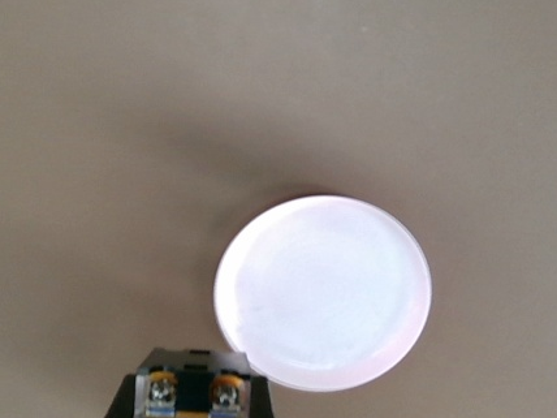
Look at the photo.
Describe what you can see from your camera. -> A round, pale pinkish-white plate rests on a plain brownish-grey surface, with a soft shadow beside it. Part of your gripper, dark with metallic screw-like details, shows at the bottom edge. Nothing appears to be on the plate.
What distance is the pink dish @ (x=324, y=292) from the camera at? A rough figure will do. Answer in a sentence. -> The estimated depth of the pink dish @ (x=324, y=292) from the camera is 0.45 m.
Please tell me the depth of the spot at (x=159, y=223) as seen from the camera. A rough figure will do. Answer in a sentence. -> The camera sees the spot at (x=159, y=223) at a depth of 0.44 m.
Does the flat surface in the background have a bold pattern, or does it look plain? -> It looks plain, with no bold pattern.
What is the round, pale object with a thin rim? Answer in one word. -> Plate
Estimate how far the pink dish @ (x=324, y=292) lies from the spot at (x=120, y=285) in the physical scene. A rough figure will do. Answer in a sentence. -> A string stretched from the spot at (x=120, y=285) to the pink dish @ (x=324, y=292) would measure 0.19 m.
